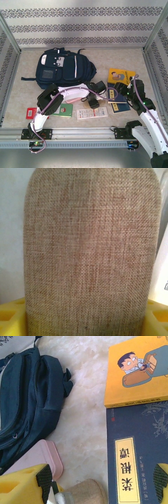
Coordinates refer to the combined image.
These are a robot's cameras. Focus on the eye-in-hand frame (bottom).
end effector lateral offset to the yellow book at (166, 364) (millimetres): right by 108
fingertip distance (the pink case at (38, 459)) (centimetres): 25.9
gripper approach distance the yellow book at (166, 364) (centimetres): 19.0
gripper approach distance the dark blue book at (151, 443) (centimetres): 10.8
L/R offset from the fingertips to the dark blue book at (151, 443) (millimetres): right by 72
